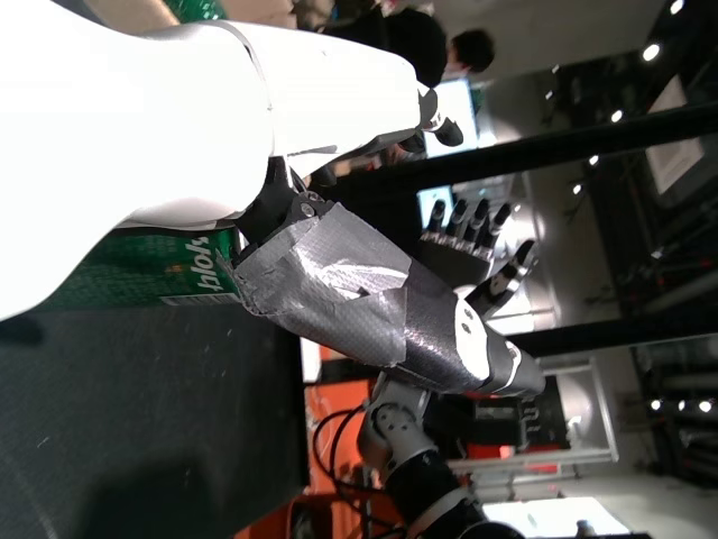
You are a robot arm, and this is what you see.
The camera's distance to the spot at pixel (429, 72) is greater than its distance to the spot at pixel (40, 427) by 71 in.
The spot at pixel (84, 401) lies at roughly 10 in from the camera.
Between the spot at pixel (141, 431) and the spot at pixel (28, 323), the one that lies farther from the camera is the spot at pixel (141, 431).
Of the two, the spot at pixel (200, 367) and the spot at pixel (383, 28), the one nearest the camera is the spot at pixel (200, 367).
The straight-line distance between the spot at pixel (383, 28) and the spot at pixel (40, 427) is 86 in.
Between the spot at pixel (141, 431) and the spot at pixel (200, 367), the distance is 3 in.
